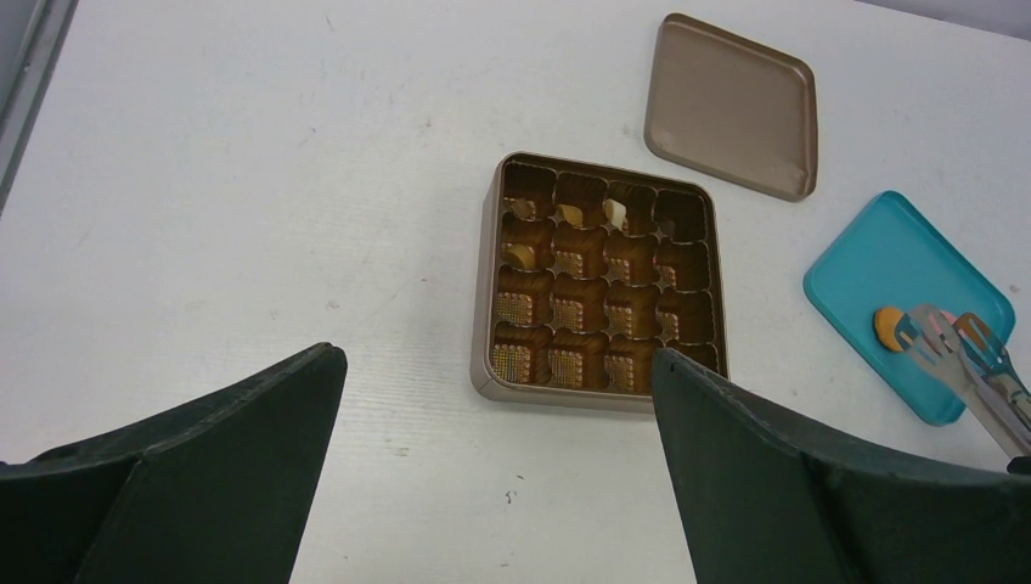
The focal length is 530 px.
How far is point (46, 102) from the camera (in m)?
0.392
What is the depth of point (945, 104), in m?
0.635
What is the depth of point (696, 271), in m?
0.430
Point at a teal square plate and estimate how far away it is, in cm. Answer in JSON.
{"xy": [889, 264], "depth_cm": 52.8}
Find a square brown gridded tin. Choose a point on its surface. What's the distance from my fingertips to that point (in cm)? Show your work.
Where the fingertips would meet: pixel (494, 358), depth ≈ 14.9 cm
Square brown gridded tin: pixel (599, 288), depth ≈ 41.8 cm
Forward = object depth - fingertip depth = 41.8 - 14.9 = 26.9 cm
Right of the fingertips ≈ 7.4 cm
Down from the fingertips ≈ -2.5 cm
Total distance = √(forward² + right² + down²) = √(26.9² + 7.4² + (-2.5)²) = 28.0 cm
